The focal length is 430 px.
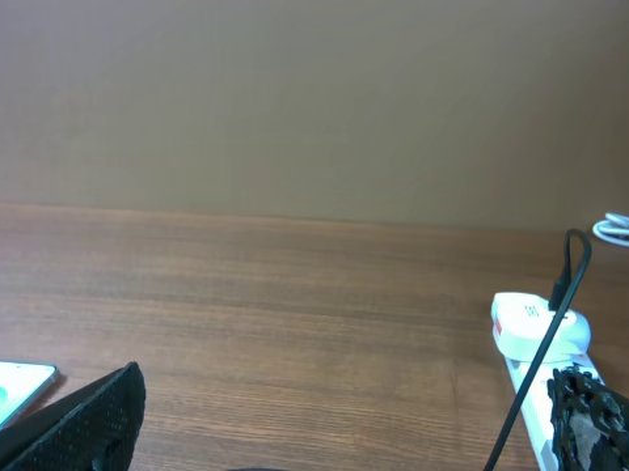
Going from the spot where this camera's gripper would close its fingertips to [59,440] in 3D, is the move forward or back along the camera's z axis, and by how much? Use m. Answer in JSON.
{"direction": "back", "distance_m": 0.023}

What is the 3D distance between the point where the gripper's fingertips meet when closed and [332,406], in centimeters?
25.1

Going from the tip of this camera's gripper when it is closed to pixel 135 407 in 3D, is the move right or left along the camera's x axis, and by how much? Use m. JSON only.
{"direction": "left", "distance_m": 0.046}

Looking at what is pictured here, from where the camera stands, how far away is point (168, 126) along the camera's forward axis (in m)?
0.626

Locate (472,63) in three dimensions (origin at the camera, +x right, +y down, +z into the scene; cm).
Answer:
(20.2, -22.0, 52.4)

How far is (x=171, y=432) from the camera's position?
12.24 inches

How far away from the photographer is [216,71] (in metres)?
0.581

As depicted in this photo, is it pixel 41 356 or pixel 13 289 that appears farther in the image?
pixel 13 289

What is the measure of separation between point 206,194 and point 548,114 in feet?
1.637

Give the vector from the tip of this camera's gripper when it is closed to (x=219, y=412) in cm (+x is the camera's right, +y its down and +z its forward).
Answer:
(-7.8, 9.9, 23.0)

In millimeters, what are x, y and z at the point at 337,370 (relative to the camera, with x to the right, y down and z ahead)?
(20, 115, 361)

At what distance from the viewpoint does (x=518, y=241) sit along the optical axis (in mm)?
575

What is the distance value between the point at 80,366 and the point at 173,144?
14.10 inches

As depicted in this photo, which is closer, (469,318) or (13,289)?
(469,318)

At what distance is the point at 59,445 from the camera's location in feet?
0.235

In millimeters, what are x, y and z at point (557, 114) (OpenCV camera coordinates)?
(322, -160, 534)

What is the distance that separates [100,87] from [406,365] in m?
0.558

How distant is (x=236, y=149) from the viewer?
0.625m

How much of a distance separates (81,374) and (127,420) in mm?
324

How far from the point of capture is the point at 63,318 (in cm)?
43.9

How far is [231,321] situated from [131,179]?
1.171 ft

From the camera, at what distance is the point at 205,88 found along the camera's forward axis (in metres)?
0.593

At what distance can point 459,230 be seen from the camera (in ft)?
1.993

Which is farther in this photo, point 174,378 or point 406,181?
point 406,181

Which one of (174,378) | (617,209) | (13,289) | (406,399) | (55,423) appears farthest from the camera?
(617,209)

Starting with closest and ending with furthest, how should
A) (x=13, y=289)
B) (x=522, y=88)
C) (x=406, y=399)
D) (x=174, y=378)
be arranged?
(x=406, y=399) < (x=174, y=378) < (x=13, y=289) < (x=522, y=88)

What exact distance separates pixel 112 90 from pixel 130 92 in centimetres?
2.7
